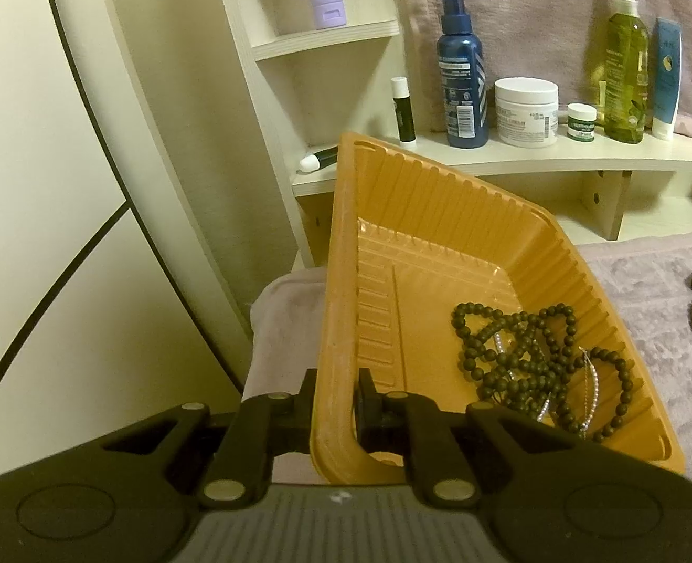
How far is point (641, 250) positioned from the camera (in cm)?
32.5

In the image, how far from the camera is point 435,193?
311 millimetres

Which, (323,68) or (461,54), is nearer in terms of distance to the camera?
(461,54)

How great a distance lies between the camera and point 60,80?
0.945 ft

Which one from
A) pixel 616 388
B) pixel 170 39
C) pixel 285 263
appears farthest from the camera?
pixel 285 263

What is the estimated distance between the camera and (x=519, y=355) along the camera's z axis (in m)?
0.247

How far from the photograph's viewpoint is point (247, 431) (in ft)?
0.259

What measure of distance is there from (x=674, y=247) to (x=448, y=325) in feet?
1.009

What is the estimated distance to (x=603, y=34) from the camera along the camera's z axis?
0.912 feet

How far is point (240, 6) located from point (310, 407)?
0.297 m

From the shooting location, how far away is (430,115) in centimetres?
36.7

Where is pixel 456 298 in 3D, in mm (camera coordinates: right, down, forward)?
(80, 12, 278)

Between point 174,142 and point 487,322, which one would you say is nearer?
point 487,322

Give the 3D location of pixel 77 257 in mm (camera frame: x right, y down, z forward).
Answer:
(-275, -25, 332)

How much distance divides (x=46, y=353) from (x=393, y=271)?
0.317m

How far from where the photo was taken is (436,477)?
63 mm

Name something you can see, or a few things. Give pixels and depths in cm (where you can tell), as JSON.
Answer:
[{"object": "orange plastic tray", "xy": [403, 222], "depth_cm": 31.8}, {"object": "thin silver chain", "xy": [544, 409]}, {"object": "cream panel", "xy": [9, 213], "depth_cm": 24.3}]
